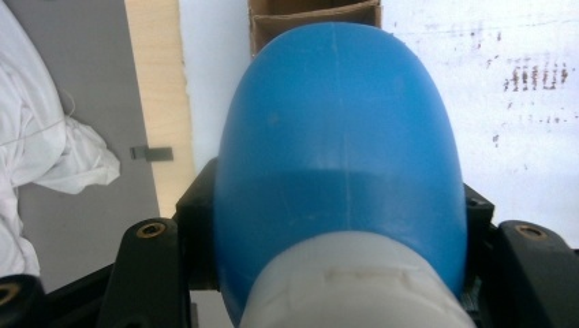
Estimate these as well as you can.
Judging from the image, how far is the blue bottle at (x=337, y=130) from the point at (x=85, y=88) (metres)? Around 1.304 m
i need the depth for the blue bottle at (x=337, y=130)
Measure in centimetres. Around 6.8 cm
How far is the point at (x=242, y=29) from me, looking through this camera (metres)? Around 0.385 m
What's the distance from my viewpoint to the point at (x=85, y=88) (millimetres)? Around 1086 mm
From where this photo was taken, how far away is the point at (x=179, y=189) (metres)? Around 0.468 m
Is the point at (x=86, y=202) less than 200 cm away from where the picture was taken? Yep
